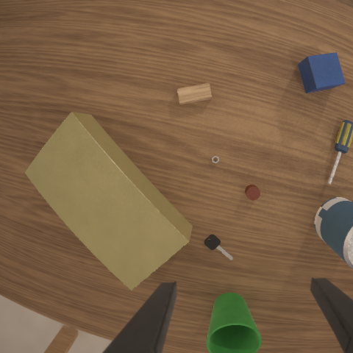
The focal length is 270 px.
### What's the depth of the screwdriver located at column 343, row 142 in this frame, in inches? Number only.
12.8

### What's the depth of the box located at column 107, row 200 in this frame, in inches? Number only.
13.3

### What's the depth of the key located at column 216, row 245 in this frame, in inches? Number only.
15.4

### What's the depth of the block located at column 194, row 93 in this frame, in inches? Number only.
13.9

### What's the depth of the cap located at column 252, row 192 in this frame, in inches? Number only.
14.1

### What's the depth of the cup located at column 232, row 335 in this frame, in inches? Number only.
14.4

